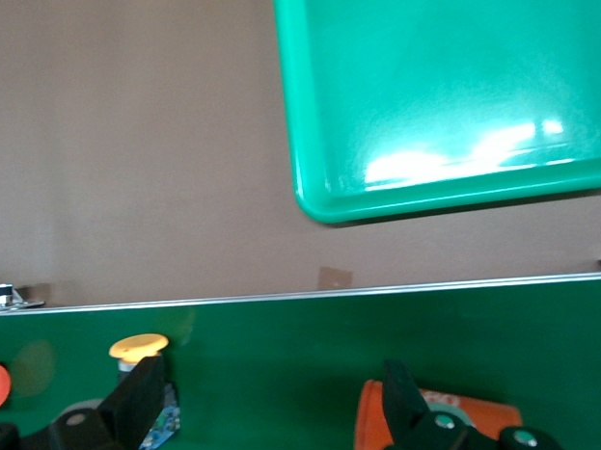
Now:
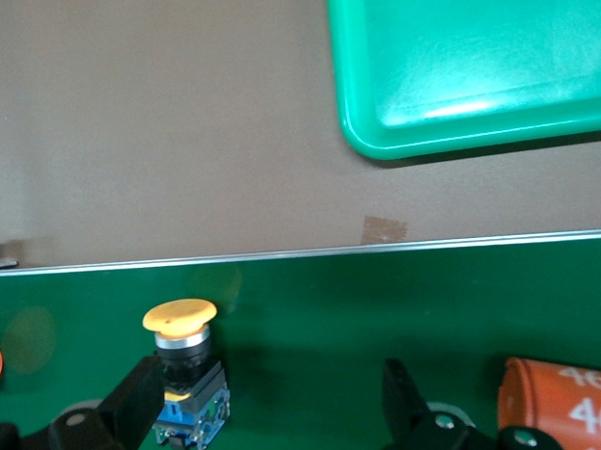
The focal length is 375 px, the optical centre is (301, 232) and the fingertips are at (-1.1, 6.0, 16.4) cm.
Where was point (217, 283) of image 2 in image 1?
[173, 322]
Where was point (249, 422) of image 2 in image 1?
[193, 434]
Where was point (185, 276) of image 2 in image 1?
[150, 315]
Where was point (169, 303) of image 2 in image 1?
[133, 336]
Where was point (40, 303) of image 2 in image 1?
[43, 336]
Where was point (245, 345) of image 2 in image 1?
[192, 371]
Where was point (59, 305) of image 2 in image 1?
[56, 339]
